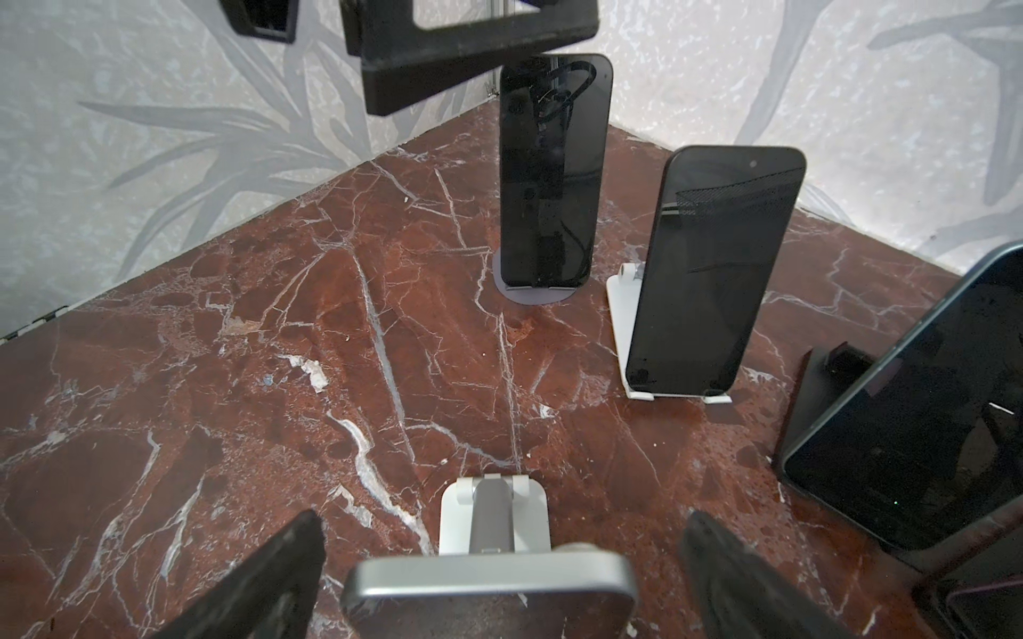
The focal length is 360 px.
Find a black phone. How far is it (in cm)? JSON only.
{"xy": [554, 171], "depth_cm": 25.3}
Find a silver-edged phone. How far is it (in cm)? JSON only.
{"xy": [489, 586], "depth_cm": 7.9}
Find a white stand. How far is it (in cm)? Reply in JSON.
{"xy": [494, 515], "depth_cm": 18.8}
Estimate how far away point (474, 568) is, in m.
0.08
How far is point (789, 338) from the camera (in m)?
0.30
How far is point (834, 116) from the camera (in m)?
0.37
